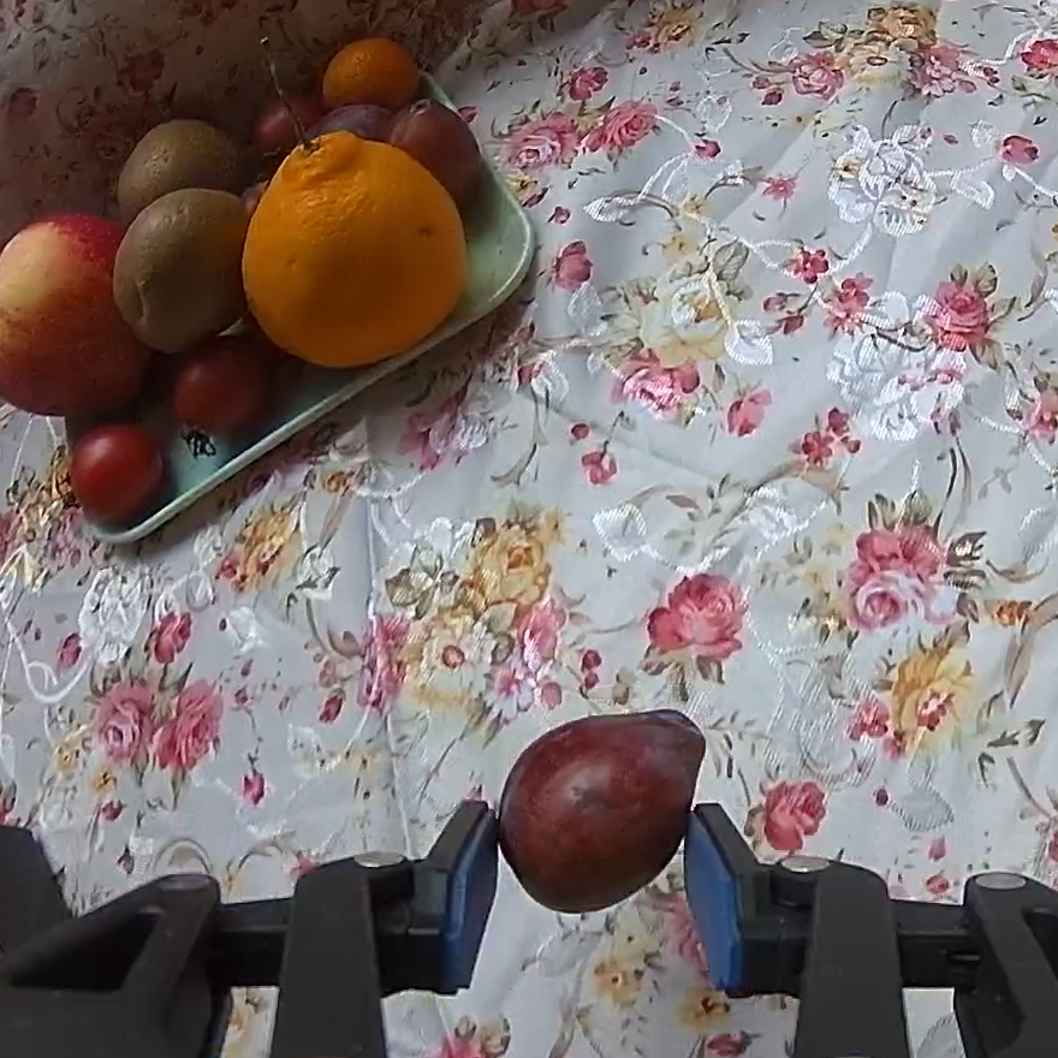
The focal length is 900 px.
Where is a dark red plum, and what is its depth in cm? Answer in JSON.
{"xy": [599, 809], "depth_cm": 13.0}
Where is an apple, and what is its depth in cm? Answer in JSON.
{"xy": [61, 316], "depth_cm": 24.4}
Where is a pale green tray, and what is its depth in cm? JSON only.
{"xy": [500, 238], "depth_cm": 27.3}
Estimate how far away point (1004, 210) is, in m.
0.238
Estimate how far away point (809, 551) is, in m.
0.225
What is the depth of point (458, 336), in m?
0.276
